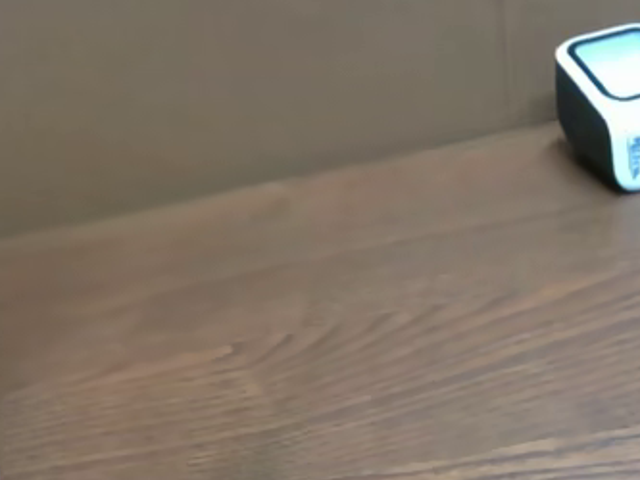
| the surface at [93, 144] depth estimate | 64.3cm |
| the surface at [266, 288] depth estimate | 46.2cm |
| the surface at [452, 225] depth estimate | 48.1cm |
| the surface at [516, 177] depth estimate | 52.8cm |
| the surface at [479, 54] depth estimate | 59.0cm |
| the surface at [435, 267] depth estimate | 43.7cm |
